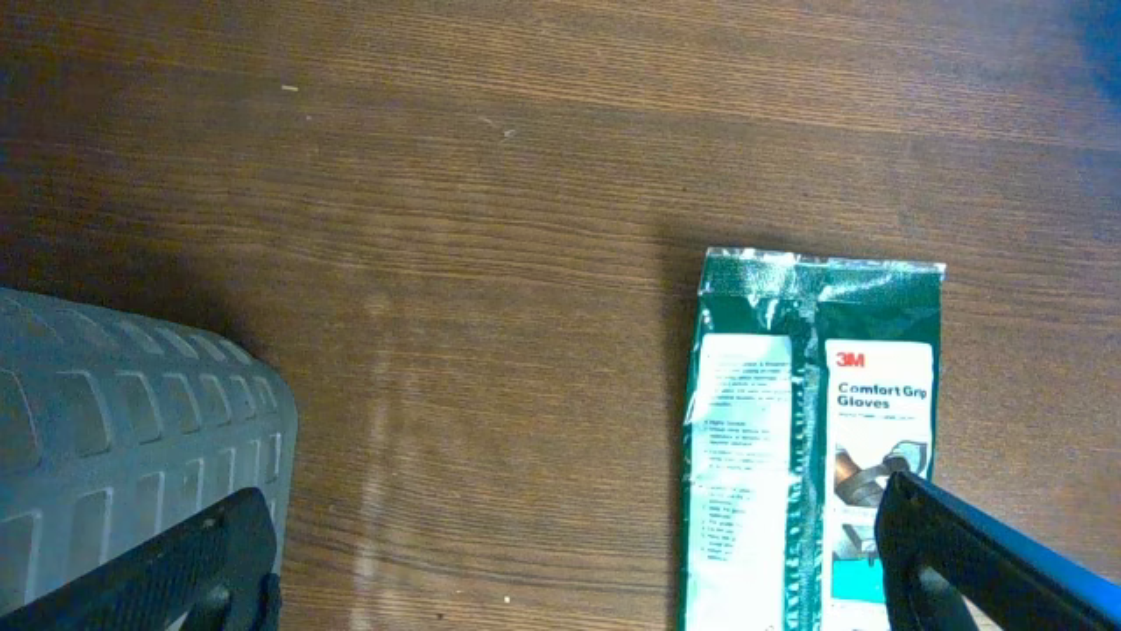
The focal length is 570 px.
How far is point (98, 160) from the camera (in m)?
0.324
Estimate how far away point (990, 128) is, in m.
0.318
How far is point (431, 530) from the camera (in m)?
0.309
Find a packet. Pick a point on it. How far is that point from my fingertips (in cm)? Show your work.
Where the fingertips would meet: at (555, 518), depth ≈ 9.5 cm
Packet: at (815, 340), depth ≈ 30.0 cm
Forward = object depth - fingertip depth = 30.0 - 9.5 = 20.5 cm
Right of the fingertips ≈ 13.5 cm
Down from the fingertips ≈ -2.1 cm
Distance = √(forward² + right² + down²) = √(20.5² + 13.5² + (-2.1)²) = 24.6 cm
